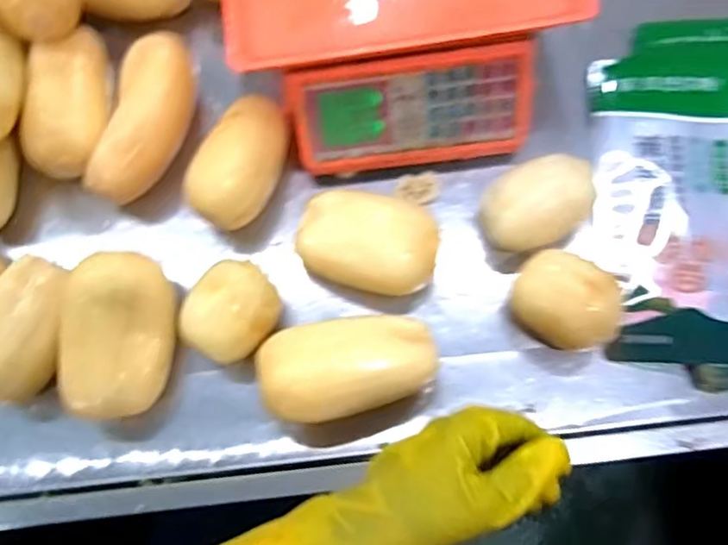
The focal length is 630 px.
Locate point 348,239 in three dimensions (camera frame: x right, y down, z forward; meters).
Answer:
(-0.013, -0.028, 0.534)

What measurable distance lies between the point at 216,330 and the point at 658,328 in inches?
14.64

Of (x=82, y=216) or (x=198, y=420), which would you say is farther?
(x=82, y=216)

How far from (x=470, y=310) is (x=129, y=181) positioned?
13.01 inches

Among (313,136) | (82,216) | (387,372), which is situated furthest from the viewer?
(82,216)

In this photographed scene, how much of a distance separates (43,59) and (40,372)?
29.1 centimetres

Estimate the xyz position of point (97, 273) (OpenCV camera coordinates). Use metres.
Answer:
(-0.217, 0.001, 0.509)

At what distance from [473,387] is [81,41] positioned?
1.601 feet

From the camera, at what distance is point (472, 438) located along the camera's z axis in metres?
0.367

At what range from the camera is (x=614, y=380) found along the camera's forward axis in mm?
545

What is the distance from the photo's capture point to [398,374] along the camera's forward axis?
0.507 m

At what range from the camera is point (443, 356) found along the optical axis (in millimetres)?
559

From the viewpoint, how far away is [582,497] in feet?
3.900

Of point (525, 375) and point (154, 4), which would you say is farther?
point (154, 4)

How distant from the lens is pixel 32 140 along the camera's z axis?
56.7 centimetres

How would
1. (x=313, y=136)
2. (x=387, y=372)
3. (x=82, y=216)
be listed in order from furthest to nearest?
(x=82, y=216) → (x=313, y=136) → (x=387, y=372)

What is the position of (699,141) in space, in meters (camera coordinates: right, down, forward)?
(0.303, -0.118, 0.566)

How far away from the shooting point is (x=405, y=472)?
0.359m

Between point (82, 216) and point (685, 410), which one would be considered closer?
point (685, 410)

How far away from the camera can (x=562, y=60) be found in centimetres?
62.9

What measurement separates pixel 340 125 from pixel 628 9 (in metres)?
0.374

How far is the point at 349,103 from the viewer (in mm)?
546

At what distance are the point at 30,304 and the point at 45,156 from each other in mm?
137
